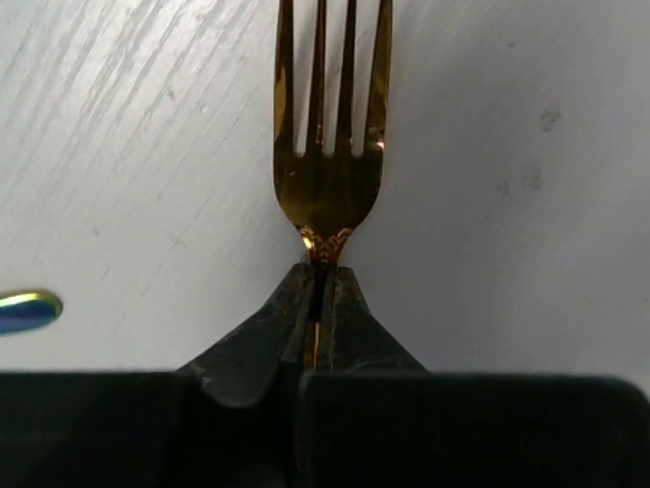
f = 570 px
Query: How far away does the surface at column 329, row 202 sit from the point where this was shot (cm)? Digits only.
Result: 13.7
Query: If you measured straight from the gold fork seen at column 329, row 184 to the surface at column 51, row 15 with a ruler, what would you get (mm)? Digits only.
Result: 73
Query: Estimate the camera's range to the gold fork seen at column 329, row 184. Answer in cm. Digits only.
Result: 13.5
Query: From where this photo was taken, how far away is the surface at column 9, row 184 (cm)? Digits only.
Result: 14.1
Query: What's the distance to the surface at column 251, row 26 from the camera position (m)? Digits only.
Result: 0.128
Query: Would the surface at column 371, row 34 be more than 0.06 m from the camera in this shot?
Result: Yep
